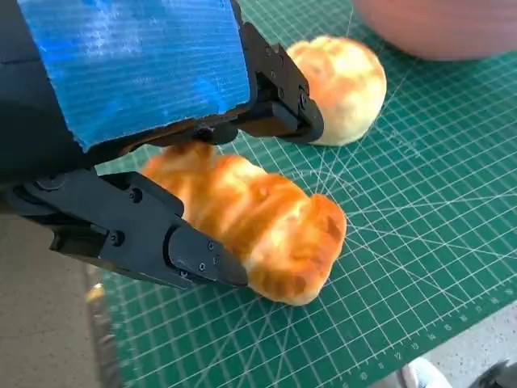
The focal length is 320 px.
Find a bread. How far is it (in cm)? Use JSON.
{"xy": [343, 73], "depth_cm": 18.8}
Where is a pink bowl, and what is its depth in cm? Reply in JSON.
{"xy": [440, 30], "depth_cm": 19.8}
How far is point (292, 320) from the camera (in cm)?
16.0
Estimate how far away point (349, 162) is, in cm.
20.9
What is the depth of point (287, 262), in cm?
14.1
